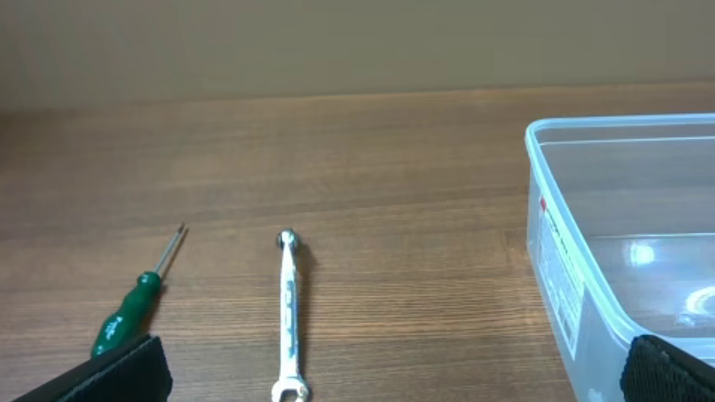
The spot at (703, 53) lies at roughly 22.2 in from the camera.
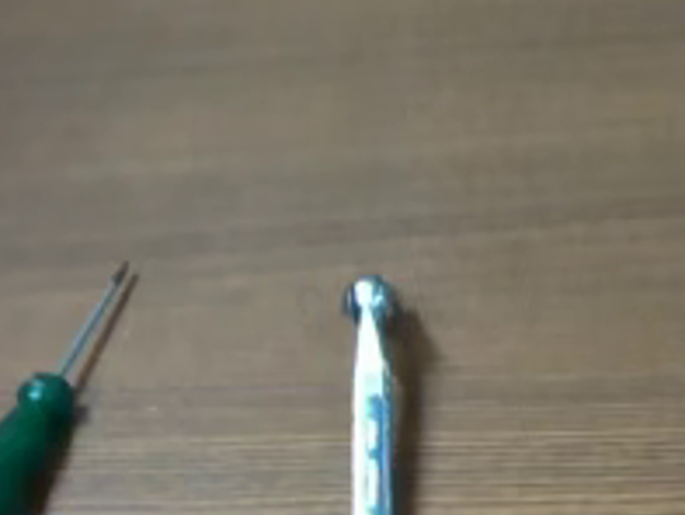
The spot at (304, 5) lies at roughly 23.3 in from the camera.
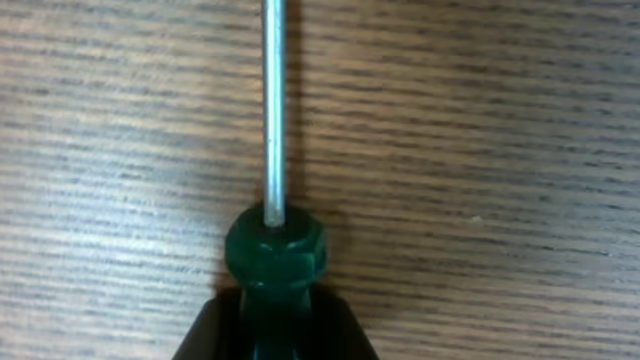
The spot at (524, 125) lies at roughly 3.2 in from the camera.
